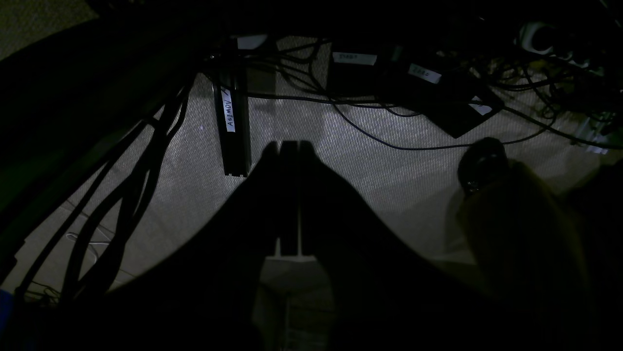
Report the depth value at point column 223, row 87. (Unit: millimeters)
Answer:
570 mm
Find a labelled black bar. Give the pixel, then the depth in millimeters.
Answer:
column 231, row 127, 626 mm
